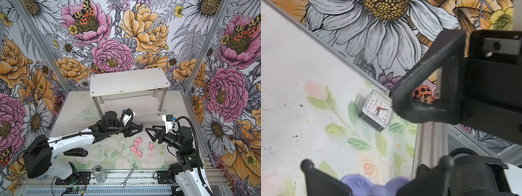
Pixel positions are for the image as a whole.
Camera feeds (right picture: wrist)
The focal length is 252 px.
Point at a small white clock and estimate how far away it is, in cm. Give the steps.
Location: (377, 110)
Opposite edges: (365, 101), (390, 120)
Size in pixels = √((390 - 365)² + (120 - 101)²) = 31 px
Physical size ≈ 6.0 cm
Depth = focal length × physical size / size in pixels = 252 × 6.0 / 31 = 48.8 cm
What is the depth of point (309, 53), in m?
0.51
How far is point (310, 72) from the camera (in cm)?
47.5
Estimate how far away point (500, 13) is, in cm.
52.0
